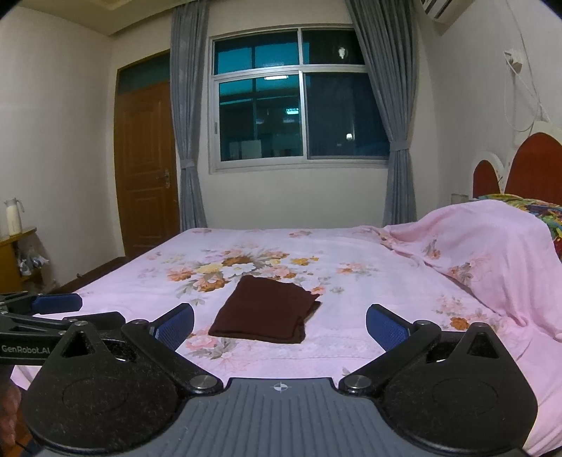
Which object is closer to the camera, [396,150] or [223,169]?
[396,150]

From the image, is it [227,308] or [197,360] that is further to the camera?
[227,308]

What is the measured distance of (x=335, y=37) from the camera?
186.1 centimetres

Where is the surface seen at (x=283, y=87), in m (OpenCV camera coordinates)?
(0.038, -1.418, 2.052)

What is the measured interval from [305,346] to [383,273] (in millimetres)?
446

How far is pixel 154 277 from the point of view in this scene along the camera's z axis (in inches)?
34.15

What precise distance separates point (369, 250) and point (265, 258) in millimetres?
433

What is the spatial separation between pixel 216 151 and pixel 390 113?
156.4 cm

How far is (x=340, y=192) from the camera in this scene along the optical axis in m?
2.136

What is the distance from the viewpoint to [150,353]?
0.066 m

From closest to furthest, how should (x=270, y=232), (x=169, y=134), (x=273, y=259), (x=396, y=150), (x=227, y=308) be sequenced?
(x=227, y=308)
(x=273, y=259)
(x=270, y=232)
(x=396, y=150)
(x=169, y=134)

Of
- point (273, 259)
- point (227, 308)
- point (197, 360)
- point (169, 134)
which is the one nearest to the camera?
point (197, 360)

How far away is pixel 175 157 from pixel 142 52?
1.394m

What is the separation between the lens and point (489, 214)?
0.604 metres

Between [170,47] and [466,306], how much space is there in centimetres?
288.0

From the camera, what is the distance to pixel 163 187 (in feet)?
7.533

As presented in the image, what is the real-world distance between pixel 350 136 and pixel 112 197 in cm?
247.3

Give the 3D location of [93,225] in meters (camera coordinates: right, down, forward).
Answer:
(-1.881, -0.198, 2.167)

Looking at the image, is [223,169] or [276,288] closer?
[276,288]

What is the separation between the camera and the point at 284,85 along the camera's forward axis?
80.67 inches

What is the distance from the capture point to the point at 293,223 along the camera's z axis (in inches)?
87.94

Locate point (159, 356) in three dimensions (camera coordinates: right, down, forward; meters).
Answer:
(-0.035, 0.033, 0.065)

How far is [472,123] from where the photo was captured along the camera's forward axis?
4.084ft
